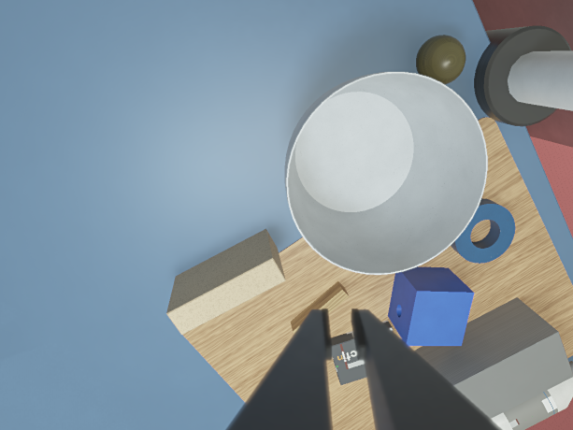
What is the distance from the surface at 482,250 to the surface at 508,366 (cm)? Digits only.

11.9

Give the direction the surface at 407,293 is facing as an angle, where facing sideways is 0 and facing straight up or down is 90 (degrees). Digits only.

0

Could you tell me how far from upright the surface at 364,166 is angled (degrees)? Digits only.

90

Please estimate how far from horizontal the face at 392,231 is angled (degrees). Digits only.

77

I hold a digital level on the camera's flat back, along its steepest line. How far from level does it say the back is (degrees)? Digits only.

20

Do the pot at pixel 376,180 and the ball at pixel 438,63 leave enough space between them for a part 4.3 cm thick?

nope

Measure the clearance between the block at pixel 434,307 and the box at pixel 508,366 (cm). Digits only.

2.6

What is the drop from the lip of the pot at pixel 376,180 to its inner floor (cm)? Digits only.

10.2

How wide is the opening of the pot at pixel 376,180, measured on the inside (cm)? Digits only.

15.5

